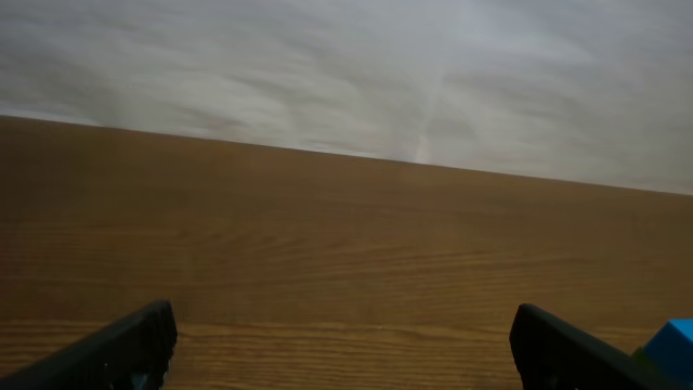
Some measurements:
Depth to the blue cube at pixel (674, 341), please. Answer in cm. 22.0 centimetres
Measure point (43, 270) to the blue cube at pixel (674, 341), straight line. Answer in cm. 48.3 centimetres
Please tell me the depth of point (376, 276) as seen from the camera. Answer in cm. 38.2 centimetres
